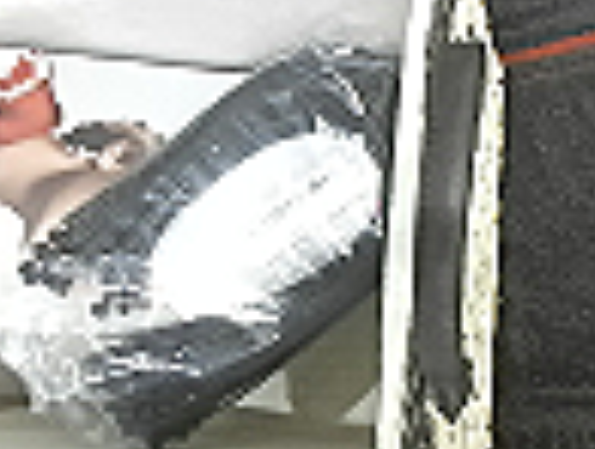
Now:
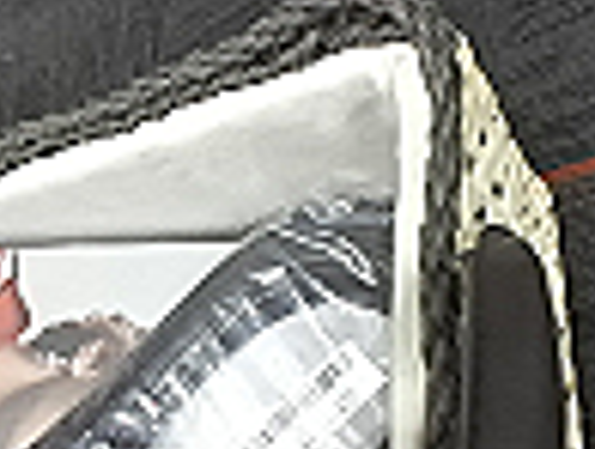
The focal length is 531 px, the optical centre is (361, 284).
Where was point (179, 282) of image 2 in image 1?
[195, 101]
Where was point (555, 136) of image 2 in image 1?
[502, 28]
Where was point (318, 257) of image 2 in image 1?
[319, 90]
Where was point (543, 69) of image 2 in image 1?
out of view
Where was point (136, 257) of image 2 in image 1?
[156, 76]
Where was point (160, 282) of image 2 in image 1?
[176, 99]
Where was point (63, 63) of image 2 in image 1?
out of view
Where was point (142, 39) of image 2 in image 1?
out of view
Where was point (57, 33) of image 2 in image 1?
out of view
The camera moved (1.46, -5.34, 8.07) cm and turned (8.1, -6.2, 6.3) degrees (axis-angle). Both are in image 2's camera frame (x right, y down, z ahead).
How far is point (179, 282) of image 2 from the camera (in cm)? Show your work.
Match in image 1: (195, 101)
Lens distortion: small
With the camera's turn undone = (195, 101) rotated by (-8.1, 6.2, -6.3) degrees = (247, 200)
Shift in y = 200 − 282 = -82 px
Pixels from centre = 200 − 284 = -84 px
Depth = (focal length × move down − pixels from centre × move ahead) ÷ shift = (531 × (-5.34) − (-84) × 8.07) ÷ (-82) = (-2835.54 − (-677.88)) ÷ (-82) = -2157.66 ÷ (-82) = 26.3 cm
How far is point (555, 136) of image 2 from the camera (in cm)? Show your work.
Match in image 1: (502, 28)
Lens distortion: small
With the camera's turn undone = (502, 28) rotated by (-8.1, 6.2, -6.3) degrees = (531, 92)
Shift in y = 92 − 136 = -44 px
Pixels from centre = 92 − 284 = -192 px
Depth = (focal length × move down − pixels from centre × move ahead) ÷ shift = (531 × (-5.34) − (-192) × 8.07) ÷ (-44) = (-2835.54 − (-1549.44)) ÷ (-44) = -1286.1 ÷ (-44) = 29.2 cm
